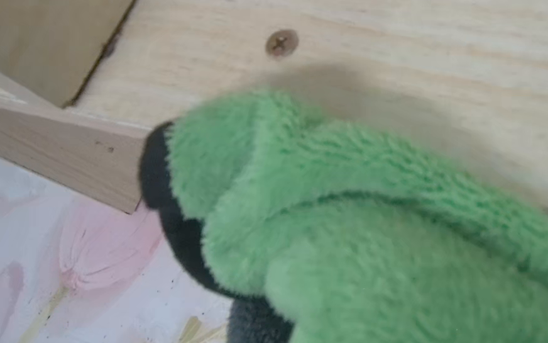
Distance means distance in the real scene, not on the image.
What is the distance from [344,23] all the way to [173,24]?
52mm

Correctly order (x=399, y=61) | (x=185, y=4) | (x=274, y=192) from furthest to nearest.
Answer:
(x=185, y=4) → (x=399, y=61) → (x=274, y=192)

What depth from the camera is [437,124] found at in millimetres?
86

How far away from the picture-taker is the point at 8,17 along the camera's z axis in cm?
11.2

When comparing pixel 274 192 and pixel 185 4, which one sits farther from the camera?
pixel 185 4

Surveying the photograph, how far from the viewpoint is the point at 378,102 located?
9.3 centimetres

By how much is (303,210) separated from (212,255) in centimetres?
1.9

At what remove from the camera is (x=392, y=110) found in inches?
3.60

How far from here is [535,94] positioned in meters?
0.08

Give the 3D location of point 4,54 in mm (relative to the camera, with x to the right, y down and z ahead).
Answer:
(-63, -27, 114)

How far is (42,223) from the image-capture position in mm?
474

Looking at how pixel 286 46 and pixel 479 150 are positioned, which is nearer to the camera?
pixel 479 150

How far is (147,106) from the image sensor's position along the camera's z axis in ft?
0.39

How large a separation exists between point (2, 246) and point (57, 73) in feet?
1.37

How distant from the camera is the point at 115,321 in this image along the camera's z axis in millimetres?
403

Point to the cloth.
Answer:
[420, 300]

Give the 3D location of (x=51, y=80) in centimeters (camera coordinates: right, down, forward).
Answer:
(-5.6, -2.4, 12.3)

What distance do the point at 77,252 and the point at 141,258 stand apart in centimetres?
6.8
